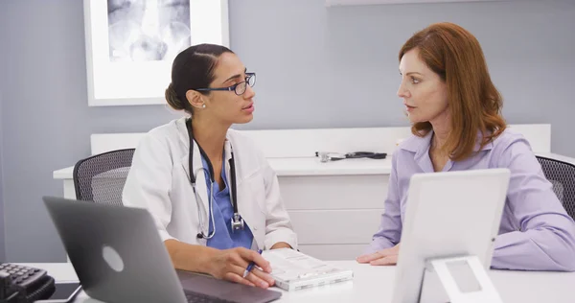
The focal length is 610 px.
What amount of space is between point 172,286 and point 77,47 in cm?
251

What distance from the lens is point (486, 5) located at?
3.07 m

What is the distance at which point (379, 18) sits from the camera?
3.11 meters

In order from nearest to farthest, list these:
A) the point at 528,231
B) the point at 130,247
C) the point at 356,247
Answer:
the point at 130,247 → the point at 528,231 → the point at 356,247

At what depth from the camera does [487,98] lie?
5.16ft

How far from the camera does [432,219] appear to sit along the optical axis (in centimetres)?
93

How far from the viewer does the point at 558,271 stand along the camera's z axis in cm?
129

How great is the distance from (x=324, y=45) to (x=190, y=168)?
1612 mm

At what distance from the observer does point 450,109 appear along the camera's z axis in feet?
5.09

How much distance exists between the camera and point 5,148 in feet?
10.8

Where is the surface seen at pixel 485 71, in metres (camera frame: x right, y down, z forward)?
(0.51, -0.20, 1.55)

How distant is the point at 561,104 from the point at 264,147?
1534 millimetres

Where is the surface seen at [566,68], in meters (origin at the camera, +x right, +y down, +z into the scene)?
(1.42, -0.42, 3.08)

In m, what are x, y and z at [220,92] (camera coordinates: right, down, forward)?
(-0.20, -0.18, 1.84)

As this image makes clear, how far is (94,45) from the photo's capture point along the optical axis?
314 centimetres

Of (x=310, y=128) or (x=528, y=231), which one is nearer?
(x=528, y=231)

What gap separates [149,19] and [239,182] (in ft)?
5.28

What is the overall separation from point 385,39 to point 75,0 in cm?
164

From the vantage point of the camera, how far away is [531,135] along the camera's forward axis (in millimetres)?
3031

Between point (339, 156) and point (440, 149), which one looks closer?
point (440, 149)

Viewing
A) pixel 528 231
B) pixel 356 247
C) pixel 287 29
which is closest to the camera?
pixel 528 231

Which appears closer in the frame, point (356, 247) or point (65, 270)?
point (65, 270)

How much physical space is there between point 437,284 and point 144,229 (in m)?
0.49
